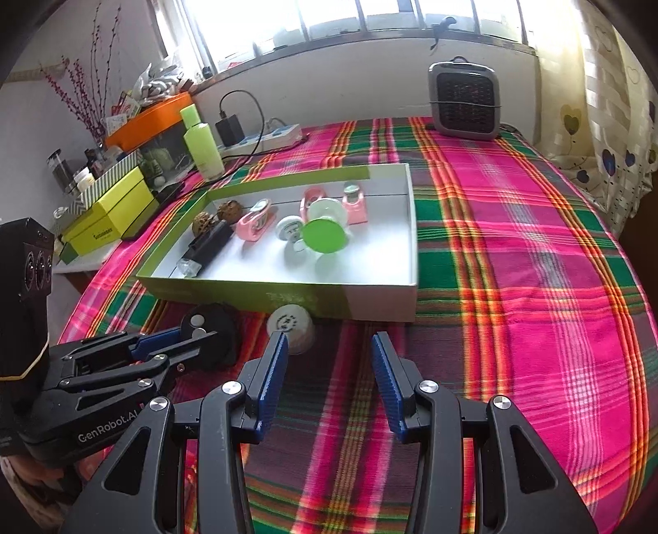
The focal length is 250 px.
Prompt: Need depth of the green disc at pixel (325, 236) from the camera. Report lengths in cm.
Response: About 19 centimetres.

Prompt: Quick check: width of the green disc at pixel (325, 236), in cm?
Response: 3 centimetres

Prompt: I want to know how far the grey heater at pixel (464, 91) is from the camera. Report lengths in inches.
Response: Approximately 10 inches.

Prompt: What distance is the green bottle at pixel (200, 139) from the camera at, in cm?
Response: Roughly 36 centimetres from the viewpoint.

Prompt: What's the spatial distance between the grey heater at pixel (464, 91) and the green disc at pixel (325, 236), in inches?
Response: Around 13 inches.

